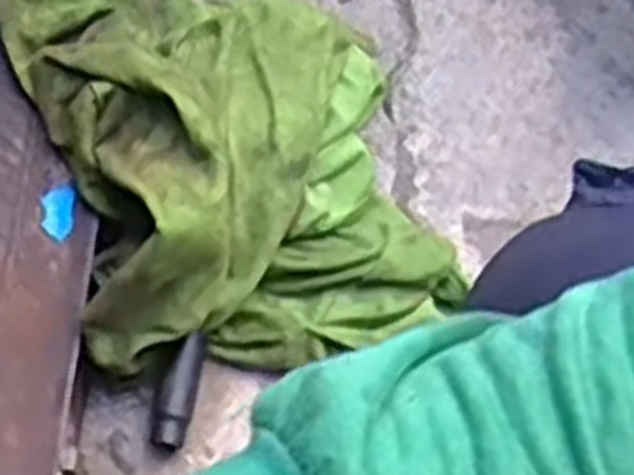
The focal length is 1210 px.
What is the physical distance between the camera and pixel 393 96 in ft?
2.647

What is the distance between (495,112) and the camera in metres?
0.831

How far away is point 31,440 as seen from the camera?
637 millimetres

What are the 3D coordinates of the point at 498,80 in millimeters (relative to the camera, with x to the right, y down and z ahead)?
(125, -109, 841)

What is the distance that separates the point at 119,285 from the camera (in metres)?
0.625

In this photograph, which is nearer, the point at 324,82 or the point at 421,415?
the point at 421,415

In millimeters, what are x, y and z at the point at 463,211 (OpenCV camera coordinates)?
(95, -17, 793)

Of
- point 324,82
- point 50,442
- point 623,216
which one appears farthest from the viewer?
point 324,82

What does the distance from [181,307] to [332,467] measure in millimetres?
388

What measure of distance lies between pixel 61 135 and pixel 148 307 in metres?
0.119

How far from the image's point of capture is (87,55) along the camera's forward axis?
669mm

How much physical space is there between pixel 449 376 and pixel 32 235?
0.423 meters

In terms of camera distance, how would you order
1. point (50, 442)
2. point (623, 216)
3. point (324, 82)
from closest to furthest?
point (623, 216)
point (50, 442)
point (324, 82)

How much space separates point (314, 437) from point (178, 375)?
407 millimetres

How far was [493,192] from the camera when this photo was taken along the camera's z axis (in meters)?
0.801

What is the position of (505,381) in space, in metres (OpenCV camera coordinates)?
(0.046, 0.035, 0.302)

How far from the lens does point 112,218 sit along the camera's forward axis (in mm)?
676

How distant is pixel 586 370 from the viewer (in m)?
0.299

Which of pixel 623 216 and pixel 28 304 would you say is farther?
pixel 28 304

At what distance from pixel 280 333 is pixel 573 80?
30.1 cm

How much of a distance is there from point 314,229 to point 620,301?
400 mm

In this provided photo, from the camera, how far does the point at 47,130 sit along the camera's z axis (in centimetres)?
70.4

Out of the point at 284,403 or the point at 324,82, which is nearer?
the point at 284,403
